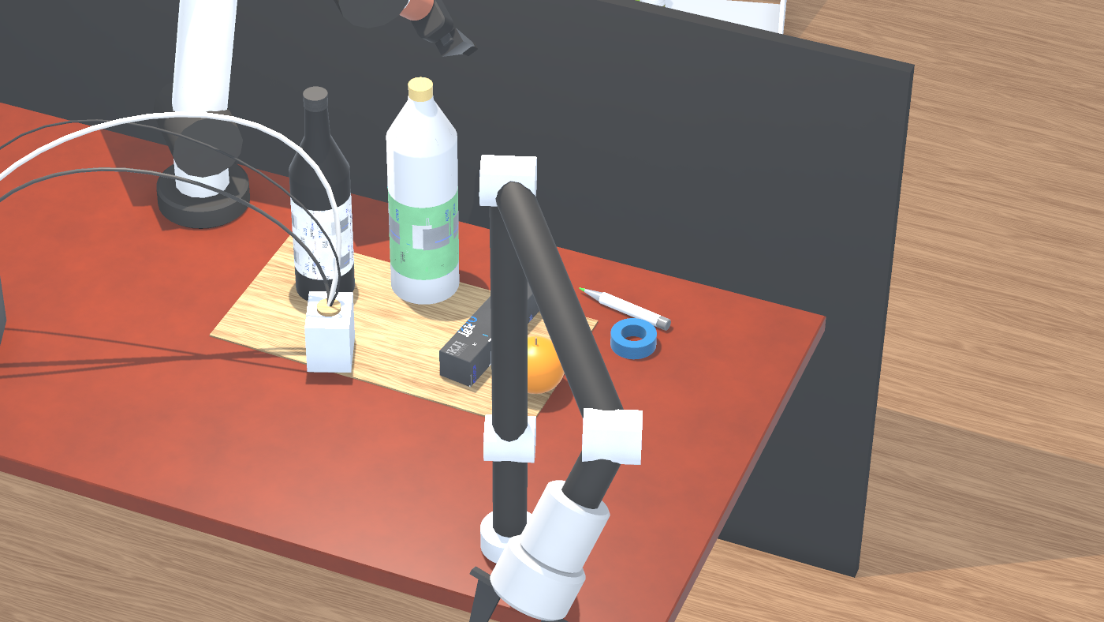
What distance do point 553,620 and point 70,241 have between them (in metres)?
1.22

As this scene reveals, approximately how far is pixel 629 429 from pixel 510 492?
0.53 m

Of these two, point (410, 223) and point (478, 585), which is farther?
point (410, 223)

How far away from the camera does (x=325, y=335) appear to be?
136.38 inches

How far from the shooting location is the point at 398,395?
347.6 cm

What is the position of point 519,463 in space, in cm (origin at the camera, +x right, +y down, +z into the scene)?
(-3.7, 17.1, 316.7)

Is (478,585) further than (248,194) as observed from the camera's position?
No

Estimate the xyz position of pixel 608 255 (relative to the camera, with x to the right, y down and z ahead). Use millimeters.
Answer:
(81, -80, 4064)

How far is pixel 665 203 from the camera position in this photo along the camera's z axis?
3.96 meters

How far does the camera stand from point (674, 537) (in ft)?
10.79

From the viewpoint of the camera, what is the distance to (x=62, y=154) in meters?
3.85

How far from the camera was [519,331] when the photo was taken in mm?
3023

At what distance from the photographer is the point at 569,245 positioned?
408.1 centimetres

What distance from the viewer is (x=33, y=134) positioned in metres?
3.89

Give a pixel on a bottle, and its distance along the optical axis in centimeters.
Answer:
(423,199), 350.1 centimeters

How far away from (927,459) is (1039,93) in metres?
1.05

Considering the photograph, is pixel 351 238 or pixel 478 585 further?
pixel 351 238

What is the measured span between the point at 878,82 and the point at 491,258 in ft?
3.03
